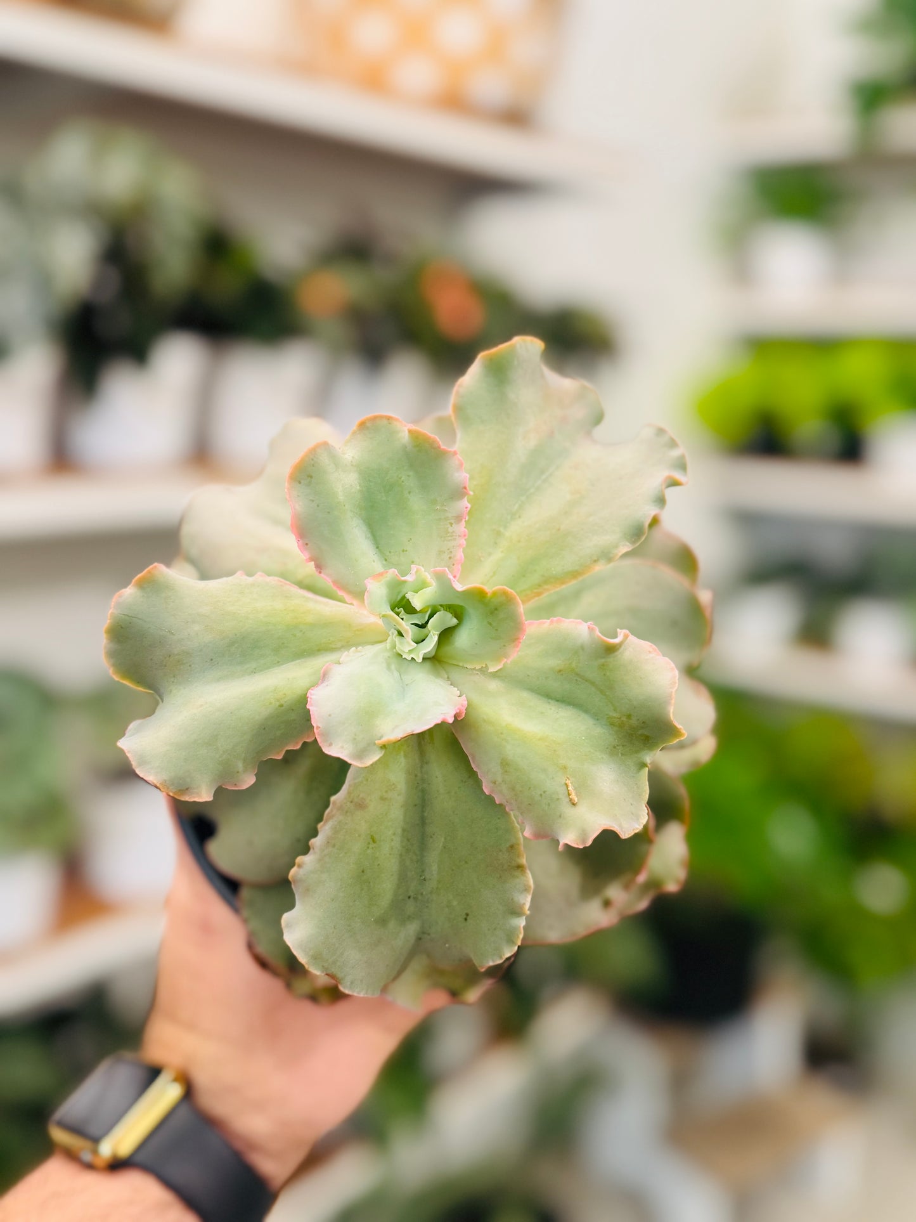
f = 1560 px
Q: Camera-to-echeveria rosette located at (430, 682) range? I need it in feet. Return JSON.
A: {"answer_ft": 1.7}
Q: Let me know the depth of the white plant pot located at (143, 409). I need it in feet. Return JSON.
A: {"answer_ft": 4.2}
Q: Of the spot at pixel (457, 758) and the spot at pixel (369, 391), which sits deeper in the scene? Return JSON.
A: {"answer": "spot at pixel (369, 391)"}
